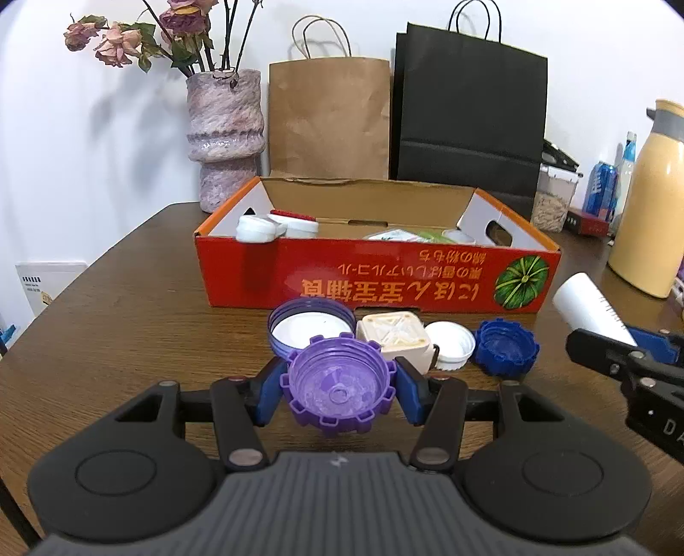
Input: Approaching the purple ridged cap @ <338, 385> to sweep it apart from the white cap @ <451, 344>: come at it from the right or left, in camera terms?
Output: right
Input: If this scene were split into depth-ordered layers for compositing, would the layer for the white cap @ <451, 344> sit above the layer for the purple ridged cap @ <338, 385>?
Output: no
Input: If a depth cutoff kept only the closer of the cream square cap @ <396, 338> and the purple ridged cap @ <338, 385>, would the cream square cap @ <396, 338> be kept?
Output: no
